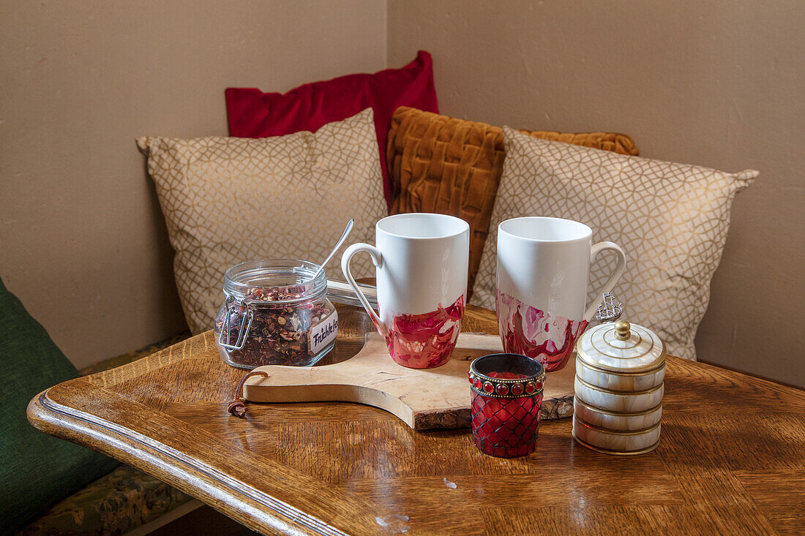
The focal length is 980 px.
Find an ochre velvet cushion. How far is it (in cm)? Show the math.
Position in the image: (461, 167)
Edge pixels: (391, 172), (635, 151)
Apparent span = sqrt((635 - 391)^2 + (172 - 151)^2) = 245 px
Real span ≈ 39.3 cm
Distance from the camera = focal length * real span / apparent span = 980 * 39.3 / 245 = 157.2 cm
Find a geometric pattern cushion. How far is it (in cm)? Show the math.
Position in the image: (629, 219)
Edge pixels: (504, 170), (716, 267)
Apparent span = sqrt((716 - 504)^2 + (267 - 170)^2) = 233 px
Real span ≈ 31.9 cm
Distance from the camera = focal length * real span / apparent span = 980 * 31.9 / 233 = 134.2 cm
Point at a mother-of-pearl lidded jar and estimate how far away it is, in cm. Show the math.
Position in the image: (618, 390)
Edge pixels: (617, 453), (621, 320)
Apparent span = sqrt((621 - 617)^2 + (453 - 320)^2) = 133 px
Real span ≈ 11.8 cm
Distance from the camera = focal length * real span / apparent span = 980 * 11.8 / 133 = 86.9 cm
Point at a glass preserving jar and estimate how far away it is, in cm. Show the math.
Position in the image: (275, 314)
Edge pixels: (216, 320), (335, 309)
Apparent span = sqrt((335 - 216)^2 + (320 - 309)^2) = 120 px
Real span ≈ 12.5 cm
Distance from the camera = focal length * real span / apparent span = 980 * 12.5 / 120 = 102.1 cm
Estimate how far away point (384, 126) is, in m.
1.68
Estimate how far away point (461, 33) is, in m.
1.77
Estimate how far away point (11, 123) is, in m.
1.33
